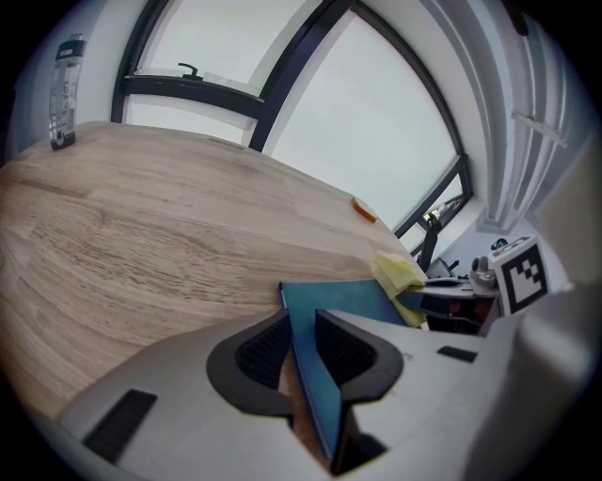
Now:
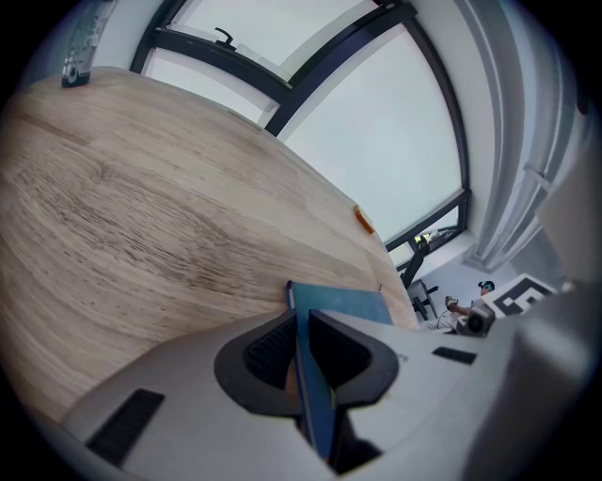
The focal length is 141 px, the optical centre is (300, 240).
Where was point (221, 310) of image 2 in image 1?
[214, 317]
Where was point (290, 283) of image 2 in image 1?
[281, 284]
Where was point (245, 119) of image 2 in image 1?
[226, 142]
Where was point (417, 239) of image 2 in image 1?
[426, 217]
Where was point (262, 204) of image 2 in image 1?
[249, 216]
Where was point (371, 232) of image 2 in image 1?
[373, 220]
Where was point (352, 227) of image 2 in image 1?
[350, 220]
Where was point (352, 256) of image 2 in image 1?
[353, 248]
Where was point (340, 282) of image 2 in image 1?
[341, 276]
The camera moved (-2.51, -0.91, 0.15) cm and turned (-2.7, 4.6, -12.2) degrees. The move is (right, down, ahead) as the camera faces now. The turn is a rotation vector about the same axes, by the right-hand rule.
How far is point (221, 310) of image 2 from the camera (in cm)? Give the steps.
Same point in image 1: (214, 317)
Lens distortion: too large to triangulate
Estimated depth ≈ 7.7 cm
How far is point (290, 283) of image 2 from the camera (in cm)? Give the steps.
Same point in image 1: (281, 284)
Lens distortion: small
Without the rotation = (281, 284) rotated by (2.7, -4.6, 12.2) degrees = (261, 271)
Disparity in x = 261 − 290 = -29 px
Pixels from centre = 261 − 300 = -39 px
Depth = (focal length × move right − pixels from centre × move ahead) / disparity = (141 × (-2.51) − (-39) × 0.15) / (-29) = (-353.91 − (-5.85)) / (-29) = -348.06 / (-29) = 12.0 cm
